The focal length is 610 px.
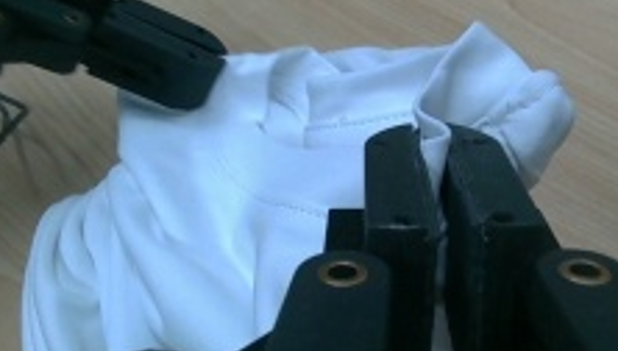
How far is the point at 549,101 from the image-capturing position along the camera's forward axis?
0.435 feet

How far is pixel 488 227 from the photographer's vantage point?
0.07 metres

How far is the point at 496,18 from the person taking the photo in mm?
249

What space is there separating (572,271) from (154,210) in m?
0.16

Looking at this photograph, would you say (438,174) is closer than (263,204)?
Yes

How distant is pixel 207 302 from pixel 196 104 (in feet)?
0.23

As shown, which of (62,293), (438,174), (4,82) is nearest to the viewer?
(438,174)

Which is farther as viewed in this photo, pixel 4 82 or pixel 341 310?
pixel 4 82

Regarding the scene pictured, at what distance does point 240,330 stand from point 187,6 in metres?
0.20

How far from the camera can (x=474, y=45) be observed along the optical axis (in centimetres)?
14.8

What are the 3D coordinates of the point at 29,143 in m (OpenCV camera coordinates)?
(-0.124, -0.015, 0.285)

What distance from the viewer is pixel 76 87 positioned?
0.984 ft

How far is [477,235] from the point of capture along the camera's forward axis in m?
0.07

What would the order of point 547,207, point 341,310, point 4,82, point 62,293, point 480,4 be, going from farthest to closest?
point 4,82, point 480,4, point 62,293, point 547,207, point 341,310

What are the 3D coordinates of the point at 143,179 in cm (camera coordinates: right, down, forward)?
(-5.5, 0.1, 21.3)

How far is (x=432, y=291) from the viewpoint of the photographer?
7.8cm

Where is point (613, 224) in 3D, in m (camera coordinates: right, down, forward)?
(0.096, 0.016, 0.183)

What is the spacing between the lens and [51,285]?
0.705 feet

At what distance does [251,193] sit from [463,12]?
12.9 centimetres

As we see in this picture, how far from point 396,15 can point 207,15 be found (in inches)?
3.89

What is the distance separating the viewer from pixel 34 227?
9.97 inches

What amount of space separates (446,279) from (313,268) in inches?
1.03

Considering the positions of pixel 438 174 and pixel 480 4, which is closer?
pixel 438 174
